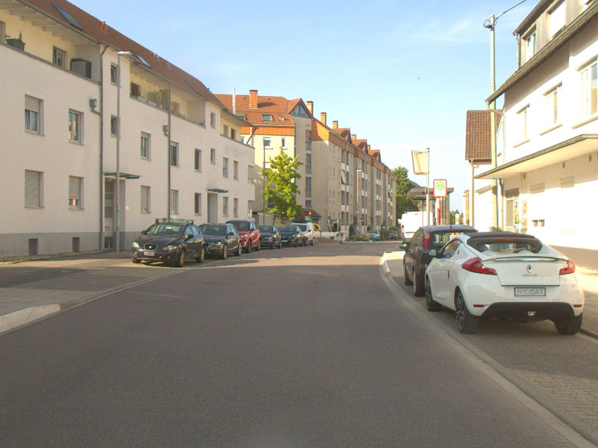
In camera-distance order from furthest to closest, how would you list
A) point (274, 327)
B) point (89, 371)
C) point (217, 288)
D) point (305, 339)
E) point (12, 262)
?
point (12, 262) → point (217, 288) → point (274, 327) → point (305, 339) → point (89, 371)

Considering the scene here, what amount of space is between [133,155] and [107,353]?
26.9 meters

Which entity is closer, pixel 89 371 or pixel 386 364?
pixel 89 371

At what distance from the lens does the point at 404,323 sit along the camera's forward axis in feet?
33.3

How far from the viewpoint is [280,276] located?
59.8 ft

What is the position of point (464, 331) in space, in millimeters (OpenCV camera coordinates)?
(2377, 1466, 9318)

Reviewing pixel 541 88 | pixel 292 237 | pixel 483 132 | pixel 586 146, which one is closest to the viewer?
pixel 586 146

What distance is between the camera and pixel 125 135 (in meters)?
32.5

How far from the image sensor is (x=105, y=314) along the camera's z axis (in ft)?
35.2

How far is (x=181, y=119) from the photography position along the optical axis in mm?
39653

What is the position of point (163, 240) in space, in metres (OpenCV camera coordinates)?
(-4.56, 0.54, 21.79)

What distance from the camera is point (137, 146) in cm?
3388

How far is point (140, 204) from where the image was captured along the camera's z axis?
3433 cm

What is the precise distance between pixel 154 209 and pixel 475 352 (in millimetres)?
29875

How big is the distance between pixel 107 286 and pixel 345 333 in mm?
8041

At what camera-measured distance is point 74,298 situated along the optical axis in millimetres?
12696

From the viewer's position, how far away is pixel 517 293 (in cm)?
876

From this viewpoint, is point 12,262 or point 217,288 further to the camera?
point 12,262

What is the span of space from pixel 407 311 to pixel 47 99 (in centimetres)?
1995

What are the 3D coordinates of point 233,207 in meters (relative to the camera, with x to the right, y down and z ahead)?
(-4.98, -1.22, 49.59)

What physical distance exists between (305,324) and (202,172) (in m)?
34.2

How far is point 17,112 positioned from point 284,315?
701 inches

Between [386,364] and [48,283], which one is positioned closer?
[386,364]
